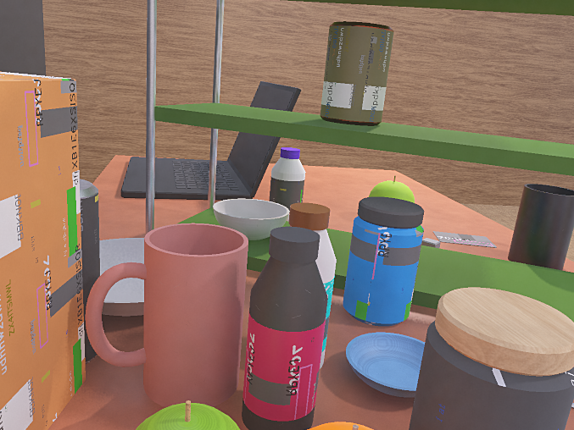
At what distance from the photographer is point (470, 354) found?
23.6 centimetres

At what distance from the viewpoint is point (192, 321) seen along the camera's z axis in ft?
1.025

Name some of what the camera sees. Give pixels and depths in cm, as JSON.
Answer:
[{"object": "card", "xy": [464, 239], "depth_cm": 76.4}, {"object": "can", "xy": [356, 73], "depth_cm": 54.9}, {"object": "bowl", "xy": [251, 211], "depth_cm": 68.2}, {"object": "laptop", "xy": [230, 173], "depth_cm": 104.4}]

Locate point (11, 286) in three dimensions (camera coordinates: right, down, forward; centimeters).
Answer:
(-13.8, 3.6, 24.9)

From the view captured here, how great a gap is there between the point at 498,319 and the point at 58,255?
248 millimetres

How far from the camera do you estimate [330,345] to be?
427mm

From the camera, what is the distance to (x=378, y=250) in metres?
0.444

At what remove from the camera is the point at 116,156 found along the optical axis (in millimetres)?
1176

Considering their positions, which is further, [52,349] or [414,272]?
[414,272]

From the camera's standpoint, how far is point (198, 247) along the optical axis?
1.206 ft

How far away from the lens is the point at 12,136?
23.8cm

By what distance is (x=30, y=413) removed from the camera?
0.916ft

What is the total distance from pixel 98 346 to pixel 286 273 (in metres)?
0.135

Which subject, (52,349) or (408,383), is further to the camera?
(408,383)

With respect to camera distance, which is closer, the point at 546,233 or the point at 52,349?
the point at 52,349

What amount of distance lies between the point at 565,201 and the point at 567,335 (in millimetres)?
452

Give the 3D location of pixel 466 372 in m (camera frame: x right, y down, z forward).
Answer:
(0.086, 0.076, 0.235)

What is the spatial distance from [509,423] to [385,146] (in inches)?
12.28
